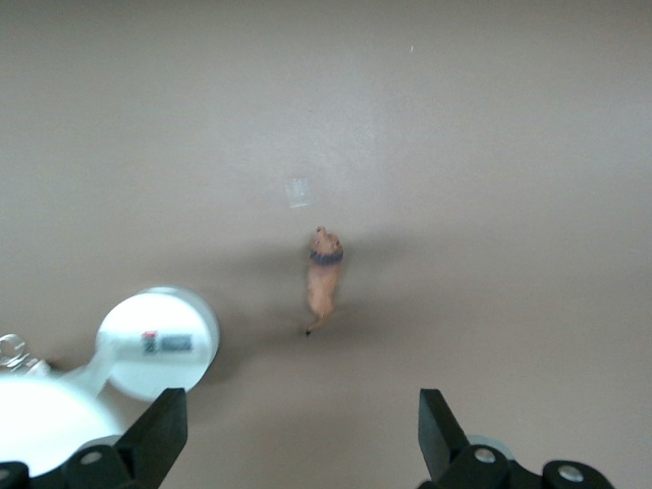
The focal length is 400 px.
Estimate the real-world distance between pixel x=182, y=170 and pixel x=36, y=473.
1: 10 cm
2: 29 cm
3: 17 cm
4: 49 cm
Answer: 2
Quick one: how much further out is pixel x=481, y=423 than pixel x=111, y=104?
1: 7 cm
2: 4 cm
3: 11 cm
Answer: 1
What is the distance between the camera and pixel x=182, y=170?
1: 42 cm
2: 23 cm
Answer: 1
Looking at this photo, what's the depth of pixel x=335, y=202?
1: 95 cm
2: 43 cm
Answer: 2
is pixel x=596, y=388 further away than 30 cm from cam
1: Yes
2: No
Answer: 1
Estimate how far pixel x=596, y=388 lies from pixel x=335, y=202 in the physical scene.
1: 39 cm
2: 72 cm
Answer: 1
